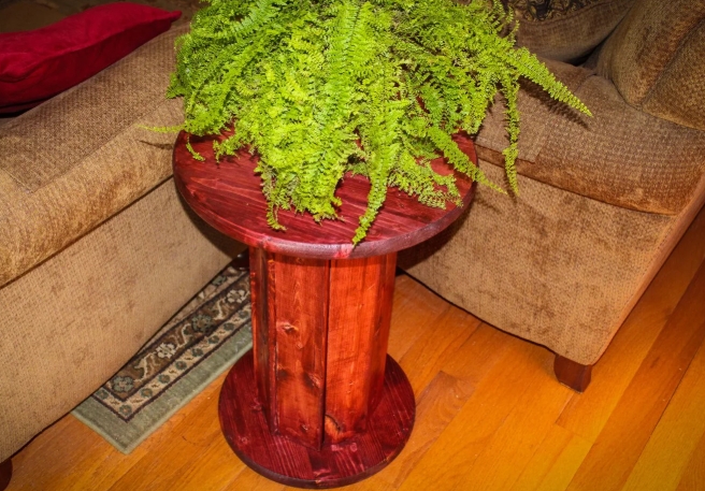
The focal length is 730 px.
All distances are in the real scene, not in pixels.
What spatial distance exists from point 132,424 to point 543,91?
3.69ft

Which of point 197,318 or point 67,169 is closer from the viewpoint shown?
point 67,169

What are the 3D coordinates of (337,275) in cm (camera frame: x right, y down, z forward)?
(-2, 5, 126)

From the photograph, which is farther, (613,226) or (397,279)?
(397,279)

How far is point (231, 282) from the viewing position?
6.50ft

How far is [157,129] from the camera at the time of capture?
111 cm

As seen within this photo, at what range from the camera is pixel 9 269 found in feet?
3.86

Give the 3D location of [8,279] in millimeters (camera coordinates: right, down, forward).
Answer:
(-563, 56, 1196)

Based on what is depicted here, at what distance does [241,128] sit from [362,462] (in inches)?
31.6

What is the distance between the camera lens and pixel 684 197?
4.36ft

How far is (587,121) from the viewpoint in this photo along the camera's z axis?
4.50 feet

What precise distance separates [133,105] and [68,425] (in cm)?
75

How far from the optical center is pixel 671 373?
1.80 m

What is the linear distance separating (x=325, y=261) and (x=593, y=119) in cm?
58

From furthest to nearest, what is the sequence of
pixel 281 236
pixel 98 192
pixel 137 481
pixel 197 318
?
pixel 197 318 → pixel 137 481 → pixel 98 192 → pixel 281 236

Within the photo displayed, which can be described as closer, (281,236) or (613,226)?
(281,236)

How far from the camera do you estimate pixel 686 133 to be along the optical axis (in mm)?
1309

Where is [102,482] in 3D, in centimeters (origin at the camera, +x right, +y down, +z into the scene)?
(-52, 49, 152)

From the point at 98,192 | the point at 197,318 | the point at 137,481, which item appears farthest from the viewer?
the point at 197,318

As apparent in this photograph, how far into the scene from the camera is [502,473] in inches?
61.9

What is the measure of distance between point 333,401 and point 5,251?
68cm

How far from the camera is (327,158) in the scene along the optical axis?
3.26 ft

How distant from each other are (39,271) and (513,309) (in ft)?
3.35
